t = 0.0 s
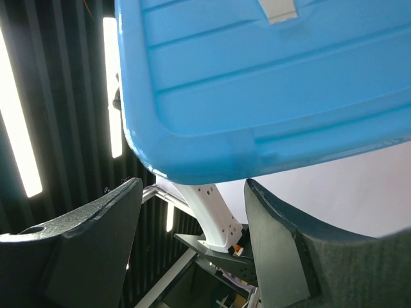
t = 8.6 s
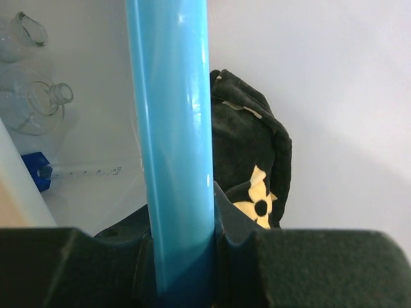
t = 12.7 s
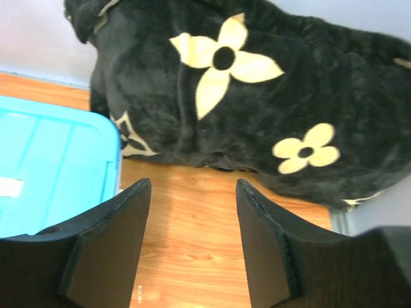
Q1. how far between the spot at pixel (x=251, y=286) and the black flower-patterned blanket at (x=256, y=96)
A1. approximately 1.0 ft

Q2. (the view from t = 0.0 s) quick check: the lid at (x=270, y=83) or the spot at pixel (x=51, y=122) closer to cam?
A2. the lid at (x=270, y=83)

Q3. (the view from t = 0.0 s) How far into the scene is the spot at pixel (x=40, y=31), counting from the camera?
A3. approximately 5.7 ft

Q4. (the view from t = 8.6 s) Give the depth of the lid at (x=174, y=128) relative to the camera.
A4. approximately 0.2 ft

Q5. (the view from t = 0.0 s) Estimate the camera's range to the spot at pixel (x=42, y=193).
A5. approximately 7.4 ft

